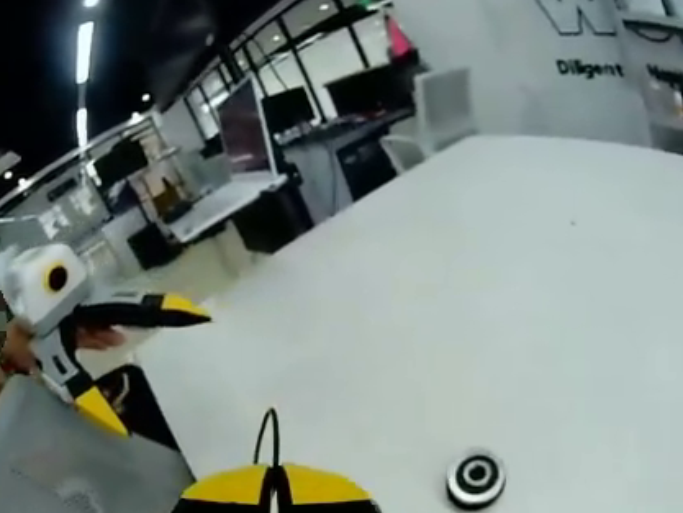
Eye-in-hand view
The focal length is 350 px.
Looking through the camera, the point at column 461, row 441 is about 9.2 in away.
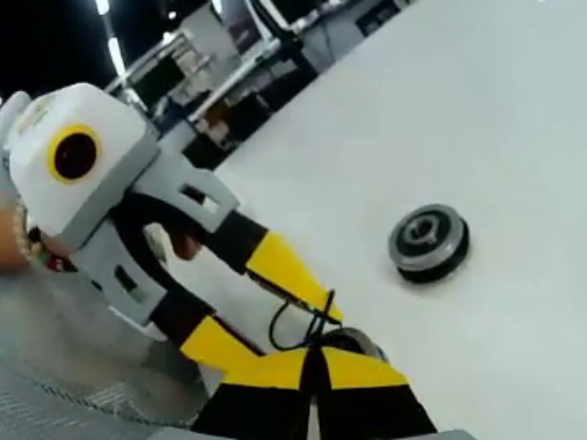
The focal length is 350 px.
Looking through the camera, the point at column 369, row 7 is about 71.3 in away.
